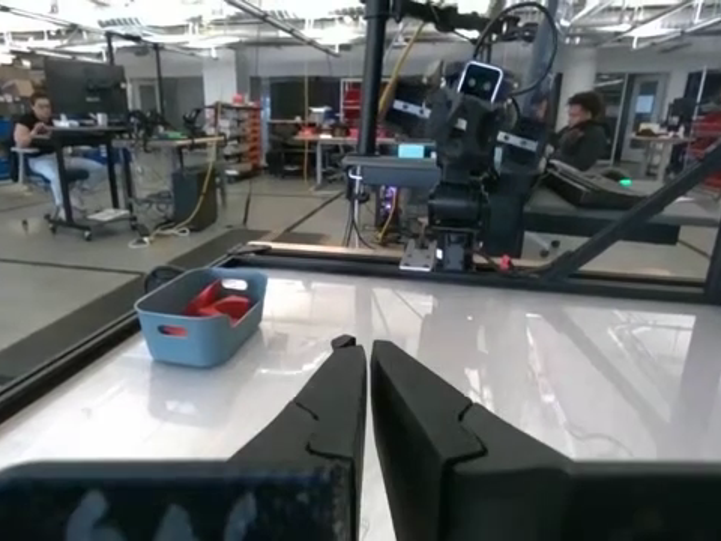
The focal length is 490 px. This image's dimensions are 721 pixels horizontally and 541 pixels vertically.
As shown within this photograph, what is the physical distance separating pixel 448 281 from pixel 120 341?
386 millimetres

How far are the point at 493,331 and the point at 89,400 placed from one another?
14.94 inches

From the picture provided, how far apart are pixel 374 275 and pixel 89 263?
9.482 ft

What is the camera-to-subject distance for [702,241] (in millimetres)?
719

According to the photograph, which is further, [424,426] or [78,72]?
[78,72]

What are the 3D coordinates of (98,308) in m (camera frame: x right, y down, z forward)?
(-1.333, 0.195, 2.368)

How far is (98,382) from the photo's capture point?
0.417 meters

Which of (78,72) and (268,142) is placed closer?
(78,72)

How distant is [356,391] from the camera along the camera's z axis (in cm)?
7.8

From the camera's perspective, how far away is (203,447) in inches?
13.57

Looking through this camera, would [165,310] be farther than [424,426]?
Yes

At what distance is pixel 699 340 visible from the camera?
1.575 ft

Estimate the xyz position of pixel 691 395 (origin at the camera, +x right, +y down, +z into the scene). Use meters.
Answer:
(0.260, 0.099, 0.399)

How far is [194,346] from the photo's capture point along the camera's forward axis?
0.434 m

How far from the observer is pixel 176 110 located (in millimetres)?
4203

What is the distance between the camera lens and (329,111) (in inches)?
160.95

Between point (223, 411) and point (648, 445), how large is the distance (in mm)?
311

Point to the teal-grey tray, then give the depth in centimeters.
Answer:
[179,331], 43.4 centimeters
